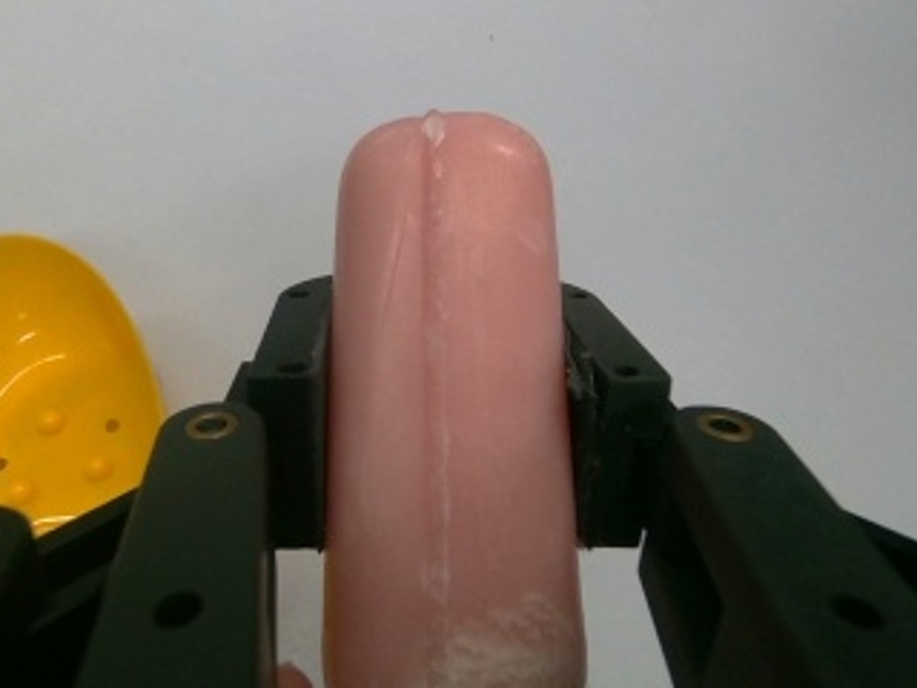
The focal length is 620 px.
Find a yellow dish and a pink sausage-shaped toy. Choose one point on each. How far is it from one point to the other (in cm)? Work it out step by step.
Yellow dish: at (7, 414), depth ≈ 18.2 cm
Pink sausage-shaped toy: at (454, 609), depth ≈ 7.1 cm
Offset in the image plane ≈ 12.1 cm
Depth offset = 18.2 − 7.1 = 11.1 cm
Distance = √(offset in the image plane² + depth offset²) = √(12.1² + 11.1²) = 16.4 cm
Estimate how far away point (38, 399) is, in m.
0.185
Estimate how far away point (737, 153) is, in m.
0.300
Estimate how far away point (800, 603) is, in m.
0.051
